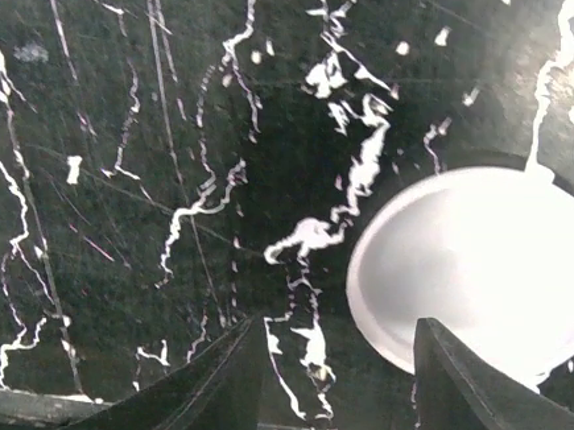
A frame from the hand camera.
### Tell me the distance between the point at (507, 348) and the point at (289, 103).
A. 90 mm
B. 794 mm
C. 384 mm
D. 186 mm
A

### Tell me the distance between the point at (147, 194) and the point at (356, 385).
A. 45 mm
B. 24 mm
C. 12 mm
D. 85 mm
D

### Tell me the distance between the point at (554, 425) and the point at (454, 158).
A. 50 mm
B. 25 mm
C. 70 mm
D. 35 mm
C

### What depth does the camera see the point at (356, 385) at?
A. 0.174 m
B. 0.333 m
A

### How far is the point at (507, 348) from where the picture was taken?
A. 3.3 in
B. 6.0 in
B

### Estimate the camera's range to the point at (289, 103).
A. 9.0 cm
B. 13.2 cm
B

